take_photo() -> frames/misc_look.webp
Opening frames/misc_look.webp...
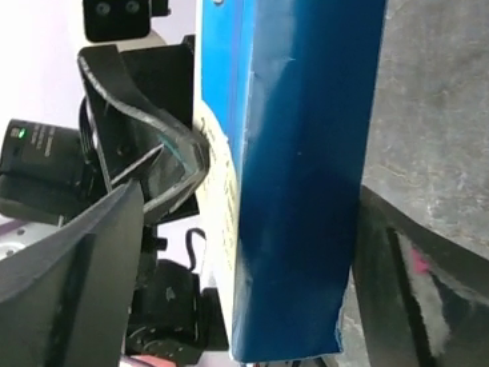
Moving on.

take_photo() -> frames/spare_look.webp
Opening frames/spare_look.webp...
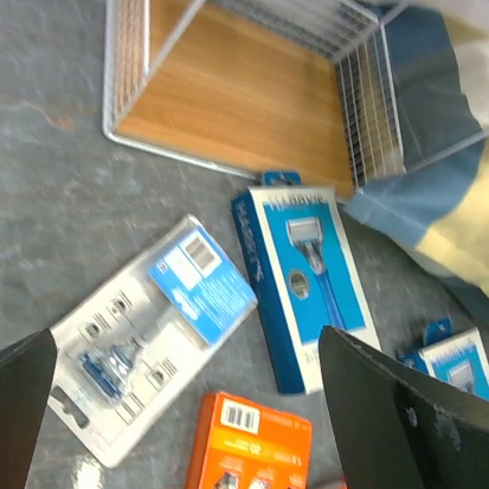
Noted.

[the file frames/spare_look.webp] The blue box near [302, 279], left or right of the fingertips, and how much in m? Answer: Right by 0.106 m.
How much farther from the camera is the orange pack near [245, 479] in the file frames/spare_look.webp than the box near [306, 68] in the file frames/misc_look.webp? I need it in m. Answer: 0.238 m.
